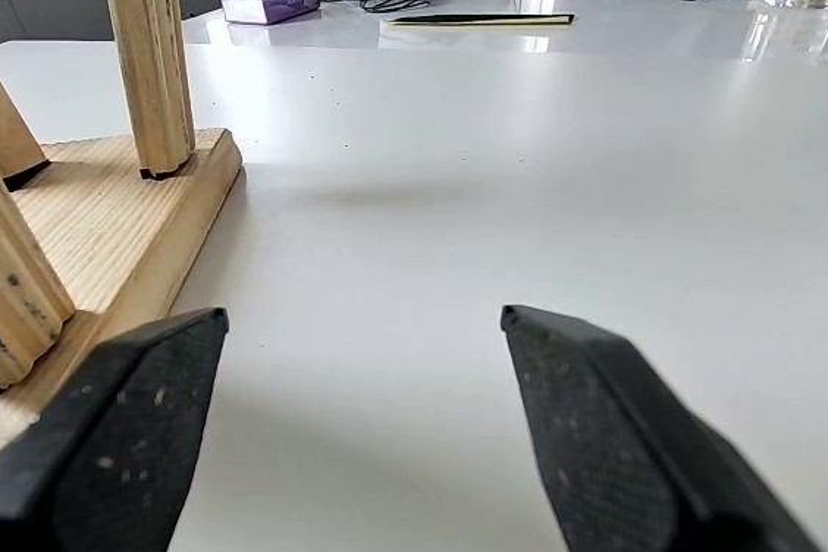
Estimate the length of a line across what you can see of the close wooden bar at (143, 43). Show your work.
Physical size ≈ 2.9 cm
Opposite edges: (118, 46), (180, 39)
Size in pixels = sqrt((180 - 118)^2 + (46 - 39)^2) = 62 px
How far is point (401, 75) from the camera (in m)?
0.41
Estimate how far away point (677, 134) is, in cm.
27.0
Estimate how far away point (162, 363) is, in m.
0.08
